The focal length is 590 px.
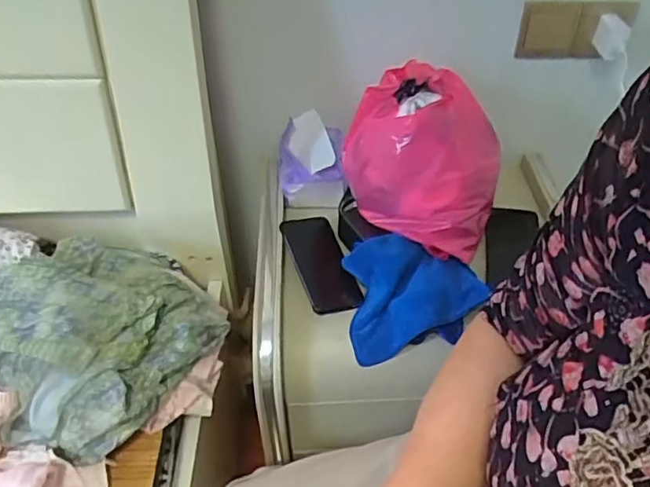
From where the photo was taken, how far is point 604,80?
37.02 inches

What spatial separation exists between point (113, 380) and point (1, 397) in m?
0.138

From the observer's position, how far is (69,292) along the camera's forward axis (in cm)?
70.7

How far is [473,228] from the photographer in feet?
2.614

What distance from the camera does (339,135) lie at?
38.53 inches

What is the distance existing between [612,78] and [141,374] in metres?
0.839

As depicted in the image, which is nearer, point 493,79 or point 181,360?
point 181,360

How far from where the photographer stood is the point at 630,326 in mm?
262

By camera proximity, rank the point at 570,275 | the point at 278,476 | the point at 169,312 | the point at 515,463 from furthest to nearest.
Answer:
1. the point at 169,312
2. the point at 278,476
3. the point at 570,275
4. the point at 515,463

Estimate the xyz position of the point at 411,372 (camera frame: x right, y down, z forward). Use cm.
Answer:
(11.4, 17.0, 77.0)

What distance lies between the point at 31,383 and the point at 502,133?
0.778m

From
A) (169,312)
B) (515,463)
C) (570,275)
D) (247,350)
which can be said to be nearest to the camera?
(515,463)

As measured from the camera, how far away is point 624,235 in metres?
0.277

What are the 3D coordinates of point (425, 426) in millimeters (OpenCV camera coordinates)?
(69, 125, 399)

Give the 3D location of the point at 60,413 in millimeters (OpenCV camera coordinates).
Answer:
(-292, 189, 667)

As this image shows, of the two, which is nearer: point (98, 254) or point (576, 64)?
point (98, 254)

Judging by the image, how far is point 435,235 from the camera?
30.66 inches

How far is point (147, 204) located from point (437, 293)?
422mm

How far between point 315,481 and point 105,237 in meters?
0.520

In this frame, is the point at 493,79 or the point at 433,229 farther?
the point at 493,79

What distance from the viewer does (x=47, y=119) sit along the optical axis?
824 mm

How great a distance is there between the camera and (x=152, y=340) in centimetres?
72.4
